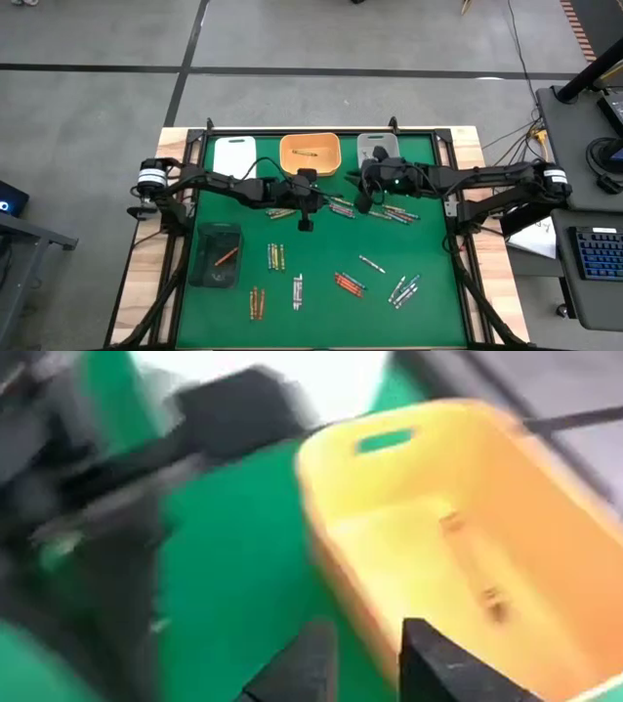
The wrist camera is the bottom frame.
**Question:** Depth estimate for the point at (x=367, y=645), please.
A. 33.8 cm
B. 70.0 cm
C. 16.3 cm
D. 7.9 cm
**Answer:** A.

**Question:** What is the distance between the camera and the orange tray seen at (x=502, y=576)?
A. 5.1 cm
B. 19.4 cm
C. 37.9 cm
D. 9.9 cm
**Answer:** C.

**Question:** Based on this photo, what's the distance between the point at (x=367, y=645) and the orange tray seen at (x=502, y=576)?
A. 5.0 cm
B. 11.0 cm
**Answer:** B.

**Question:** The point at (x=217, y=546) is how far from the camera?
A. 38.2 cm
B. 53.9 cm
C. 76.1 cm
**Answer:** A.

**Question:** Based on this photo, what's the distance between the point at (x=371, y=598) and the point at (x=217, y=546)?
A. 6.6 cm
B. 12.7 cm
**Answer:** B.

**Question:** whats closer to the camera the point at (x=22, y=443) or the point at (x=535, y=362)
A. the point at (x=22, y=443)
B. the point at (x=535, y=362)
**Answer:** A.

